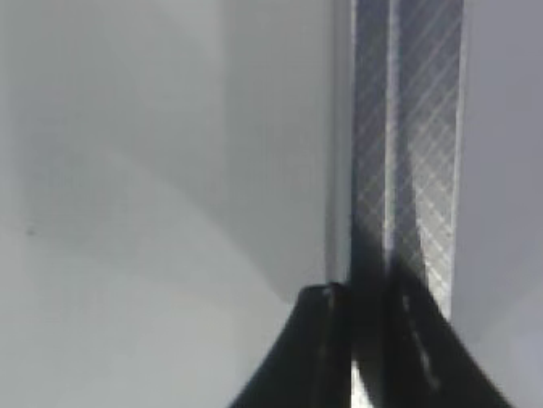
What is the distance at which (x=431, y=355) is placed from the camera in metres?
0.095

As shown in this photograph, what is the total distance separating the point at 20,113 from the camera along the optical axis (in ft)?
0.501

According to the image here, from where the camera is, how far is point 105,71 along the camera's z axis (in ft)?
0.493

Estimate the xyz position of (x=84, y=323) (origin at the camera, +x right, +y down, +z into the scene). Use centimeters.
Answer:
(-3.9, 2.5, 17.4)

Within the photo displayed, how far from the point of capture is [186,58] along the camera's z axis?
0.150 m

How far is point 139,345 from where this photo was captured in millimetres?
178

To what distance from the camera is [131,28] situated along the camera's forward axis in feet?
0.482

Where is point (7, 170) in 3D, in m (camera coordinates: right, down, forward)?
(-0.050, -0.007, 0.157)

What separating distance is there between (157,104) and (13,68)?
0.026 metres

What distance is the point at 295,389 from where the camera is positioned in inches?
3.53

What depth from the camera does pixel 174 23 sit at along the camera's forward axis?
147mm

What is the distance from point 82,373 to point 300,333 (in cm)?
9.1

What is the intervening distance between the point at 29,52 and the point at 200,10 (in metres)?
0.032

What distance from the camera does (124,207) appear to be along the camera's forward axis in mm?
163

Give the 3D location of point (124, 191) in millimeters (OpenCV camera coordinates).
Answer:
(-29, -3, 161)
